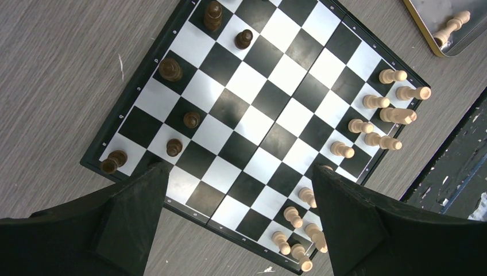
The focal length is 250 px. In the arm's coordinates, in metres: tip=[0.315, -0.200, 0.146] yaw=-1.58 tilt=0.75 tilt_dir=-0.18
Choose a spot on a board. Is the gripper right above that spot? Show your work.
Board: at (274, 94)
Where the gripper would land: (222, 141)
Gap right in the picture ≈ 0.055 m
Gap up in the picture ≈ 0.050 m
Picture right, in the arm's axes = (cos(yaw), sin(yaw)) = (cos(-1.58), sin(-1.58)) = (-0.009, -1.000)
Picture up, in the arm's axes = (-sin(yaw), cos(yaw)) = (1.000, -0.009)
Move = gap right · picture right + gap up · picture up = 0.055 · (-0.009, -1.000) + 0.050 · (1.000, -0.009) = (0.050, -0.055) m
Target = tip + move = (0.315, -0.200) + (0.050, -0.055) = (0.365, -0.255) m
Length of the move = √(0.050² + (-0.055)²) = 0.074 m
Lined up (within 0.02 m)? 0.074 ≥ 0.02, so no
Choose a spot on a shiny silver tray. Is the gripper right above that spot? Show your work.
Shiny silver tray: at (432, 11)
Where the gripper would land: (222, 141)
Gap right in the picture ≈ 0.252 m
Gap up in the picture ≈ 0.150 m
Picture right, in the arm's axes = (cos(yaw), sin(yaw)) = (cos(-1.58), sin(-1.58)) = (-0.009, -1.000)
Picture up, in the arm's axes = (-sin(yaw), cos(yaw)) = (1.000, -0.009)
Move = gap right · picture right + gap up · picture up = 0.252 · (-0.009, -1.000) + 0.150 · (1.000, -0.009) = (0.148, -0.253) m
Target = tip + move = (0.315, -0.200) + (0.148, -0.253) = (0.463, -0.453) m
Length of the move = √(0.148² + (-0.253)²) = 0.293 m
Lined up (within 0.02 m)? 0.293 ≥ 0.02, so no
